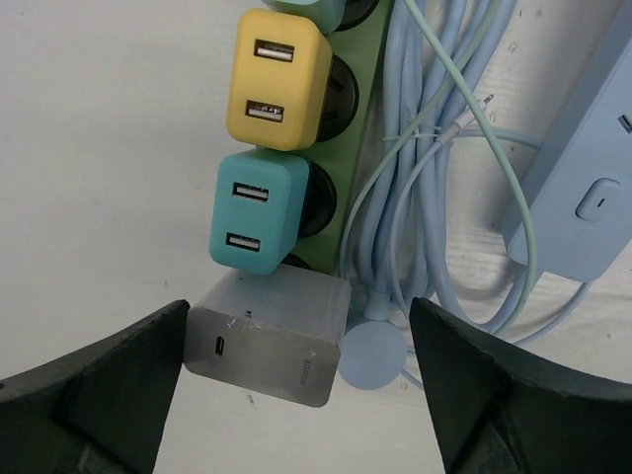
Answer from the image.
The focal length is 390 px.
Query: Determine how far the end effector tips are from the yellow plug at 281,66. Use millimeters.
Result: approximately 84 mm
Query: How far does the hand need to go straight ahead to be even with the green socket strip in millimeters?
Result: approximately 81 mm
Query: Quick one: fingertip distance to the teal plug at 262,183 in millimeters?
Result: approximately 49 mm
Query: what sideways move puts the gripper in line with the green socket strip in millimeters?
Result: right: 23 mm
